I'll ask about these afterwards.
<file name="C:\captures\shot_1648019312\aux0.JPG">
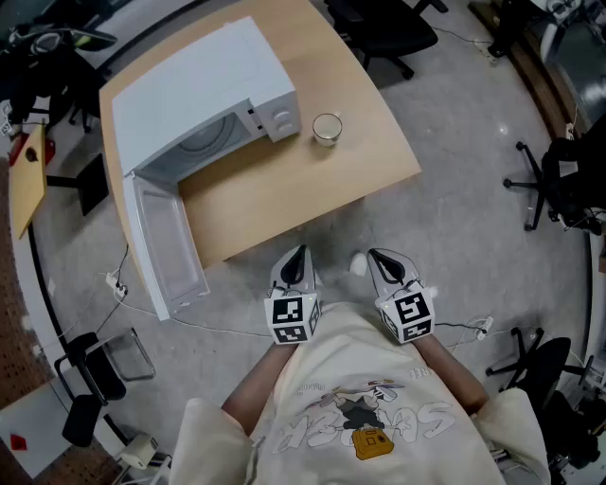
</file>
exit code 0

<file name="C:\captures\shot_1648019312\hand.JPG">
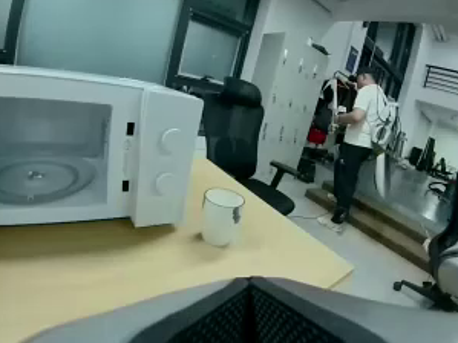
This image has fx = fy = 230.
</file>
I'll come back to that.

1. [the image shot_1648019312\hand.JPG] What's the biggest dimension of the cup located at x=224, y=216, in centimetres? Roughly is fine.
Approximately 11 centimetres
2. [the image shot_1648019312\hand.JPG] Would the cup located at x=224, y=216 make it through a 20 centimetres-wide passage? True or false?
True
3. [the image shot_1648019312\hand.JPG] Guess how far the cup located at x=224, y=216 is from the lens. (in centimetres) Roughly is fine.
Approximately 39 centimetres
